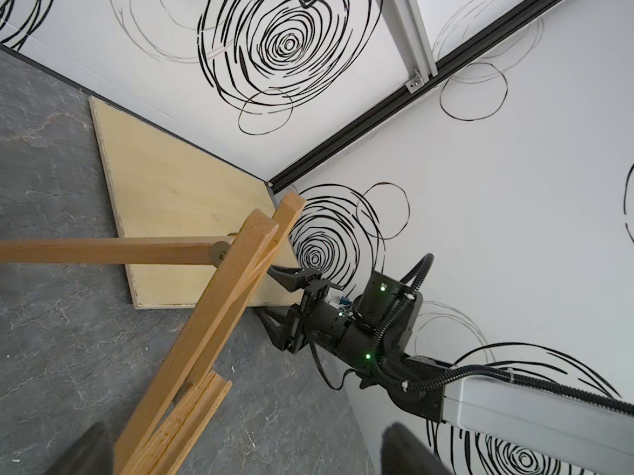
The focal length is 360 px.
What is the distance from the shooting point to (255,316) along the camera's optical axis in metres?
0.590

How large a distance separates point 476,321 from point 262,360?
0.425 meters

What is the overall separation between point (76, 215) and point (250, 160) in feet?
1.671

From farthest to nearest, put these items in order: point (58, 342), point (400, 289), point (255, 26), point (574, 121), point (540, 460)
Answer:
1. point (574, 121)
2. point (540, 460)
3. point (255, 26)
4. point (400, 289)
5. point (58, 342)

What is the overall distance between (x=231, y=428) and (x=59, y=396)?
0.217 m

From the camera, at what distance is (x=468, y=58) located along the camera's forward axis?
0.808 m

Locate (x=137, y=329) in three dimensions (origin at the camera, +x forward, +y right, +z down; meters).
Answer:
(0.369, -0.198, 0.096)

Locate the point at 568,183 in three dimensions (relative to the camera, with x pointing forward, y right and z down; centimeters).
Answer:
(72.7, 42.7, -8.9)

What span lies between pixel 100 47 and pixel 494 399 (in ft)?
2.104

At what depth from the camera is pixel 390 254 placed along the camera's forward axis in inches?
32.73

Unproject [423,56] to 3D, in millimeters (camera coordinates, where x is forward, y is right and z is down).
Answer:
(744, 196, -328)

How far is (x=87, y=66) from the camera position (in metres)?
0.466

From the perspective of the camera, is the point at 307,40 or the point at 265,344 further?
the point at 307,40

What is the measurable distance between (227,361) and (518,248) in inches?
22.18

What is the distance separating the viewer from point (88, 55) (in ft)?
1.497

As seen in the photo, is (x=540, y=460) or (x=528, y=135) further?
(x=528, y=135)

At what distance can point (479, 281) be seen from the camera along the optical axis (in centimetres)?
75.8

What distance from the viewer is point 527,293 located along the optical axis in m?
0.726

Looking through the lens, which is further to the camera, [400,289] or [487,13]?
[487,13]

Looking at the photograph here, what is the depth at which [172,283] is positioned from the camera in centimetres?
44.1

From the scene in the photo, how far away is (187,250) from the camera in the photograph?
0.741ft

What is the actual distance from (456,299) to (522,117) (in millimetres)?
347

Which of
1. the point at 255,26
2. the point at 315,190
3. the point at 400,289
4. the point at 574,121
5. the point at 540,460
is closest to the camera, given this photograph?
the point at 400,289
